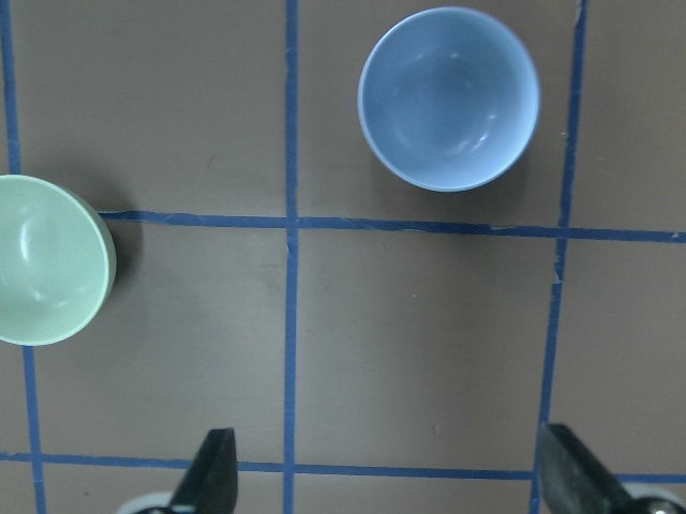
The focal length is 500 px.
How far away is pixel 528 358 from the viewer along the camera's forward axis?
1.519 ft

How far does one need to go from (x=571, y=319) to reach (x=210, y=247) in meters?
0.335

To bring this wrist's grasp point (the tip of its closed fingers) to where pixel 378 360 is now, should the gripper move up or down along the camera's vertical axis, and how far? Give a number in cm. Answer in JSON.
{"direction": "down", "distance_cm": 3.7}

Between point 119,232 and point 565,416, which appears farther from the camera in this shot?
point 565,416

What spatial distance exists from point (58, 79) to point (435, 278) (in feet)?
1.207

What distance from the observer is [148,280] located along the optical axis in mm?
448

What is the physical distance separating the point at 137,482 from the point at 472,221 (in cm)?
40.2

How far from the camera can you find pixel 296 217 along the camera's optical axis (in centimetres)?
44.0

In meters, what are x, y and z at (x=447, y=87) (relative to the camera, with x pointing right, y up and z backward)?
(0.084, 0.142, -0.412)

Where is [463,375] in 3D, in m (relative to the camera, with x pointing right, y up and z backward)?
(0.110, -0.109, -0.465)

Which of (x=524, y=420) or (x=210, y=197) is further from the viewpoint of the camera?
(x=524, y=420)

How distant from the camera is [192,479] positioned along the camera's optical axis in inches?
4.60

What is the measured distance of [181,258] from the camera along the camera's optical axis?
44.5cm

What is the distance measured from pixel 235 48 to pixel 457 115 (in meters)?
0.194

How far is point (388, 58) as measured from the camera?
0.382 metres

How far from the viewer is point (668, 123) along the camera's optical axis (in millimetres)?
429

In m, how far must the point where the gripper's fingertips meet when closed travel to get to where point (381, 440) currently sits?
0.336

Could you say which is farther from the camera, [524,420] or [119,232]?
[524,420]

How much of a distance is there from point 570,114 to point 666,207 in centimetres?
12.1

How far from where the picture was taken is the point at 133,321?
45.4 centimetres

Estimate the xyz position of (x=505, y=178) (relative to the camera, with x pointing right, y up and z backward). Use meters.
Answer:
(0.140, 0.071, -0.436)

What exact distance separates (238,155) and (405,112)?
0.484 feet

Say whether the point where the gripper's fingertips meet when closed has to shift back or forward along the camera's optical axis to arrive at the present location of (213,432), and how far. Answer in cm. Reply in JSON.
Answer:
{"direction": "back", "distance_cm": 1.9}

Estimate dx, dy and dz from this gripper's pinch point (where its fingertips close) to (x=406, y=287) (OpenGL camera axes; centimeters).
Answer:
(4.3, 3.2, -29.1)

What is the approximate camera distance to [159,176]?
433 mm
